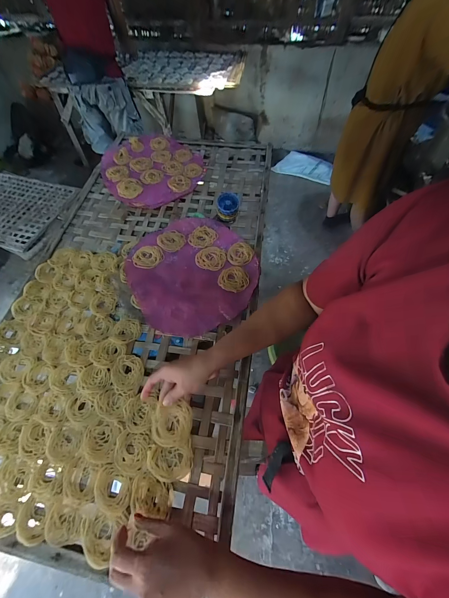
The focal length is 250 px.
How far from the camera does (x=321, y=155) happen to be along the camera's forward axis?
7.416 feet

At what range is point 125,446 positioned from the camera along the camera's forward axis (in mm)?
466

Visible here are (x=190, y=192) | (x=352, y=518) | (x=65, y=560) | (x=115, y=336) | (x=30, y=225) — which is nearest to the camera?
(x=352, y=518)

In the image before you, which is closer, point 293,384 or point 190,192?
point 293,384

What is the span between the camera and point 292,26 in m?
1.578

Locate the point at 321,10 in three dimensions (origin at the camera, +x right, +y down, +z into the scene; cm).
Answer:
(57.3, -169.7, 149.7)

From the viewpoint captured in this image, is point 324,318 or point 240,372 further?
point 240,372

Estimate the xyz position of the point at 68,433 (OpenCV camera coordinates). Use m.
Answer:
(-0.296, 0.256, 0.484)

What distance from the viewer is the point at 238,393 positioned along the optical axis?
19.52 inches

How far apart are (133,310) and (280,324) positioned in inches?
14.21

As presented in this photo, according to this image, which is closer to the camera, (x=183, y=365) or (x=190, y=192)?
(x=183, y=365)

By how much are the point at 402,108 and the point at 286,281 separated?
39.96 inches

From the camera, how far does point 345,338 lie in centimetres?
27.4

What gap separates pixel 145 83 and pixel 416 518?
2.288 m

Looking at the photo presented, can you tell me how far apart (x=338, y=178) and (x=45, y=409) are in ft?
5.055

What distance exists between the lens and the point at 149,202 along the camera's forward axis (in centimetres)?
81.1

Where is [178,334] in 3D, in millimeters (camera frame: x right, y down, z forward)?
(-104, 81, 577)

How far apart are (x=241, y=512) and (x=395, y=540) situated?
1.218 m

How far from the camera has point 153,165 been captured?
0.897 m

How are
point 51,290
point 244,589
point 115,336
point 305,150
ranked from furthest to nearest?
point 305,150, point 51,290, point 115,336, point 244,589

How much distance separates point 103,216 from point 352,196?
133.9cm

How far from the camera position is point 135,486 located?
1.412ft

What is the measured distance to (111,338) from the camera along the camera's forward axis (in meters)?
0.572
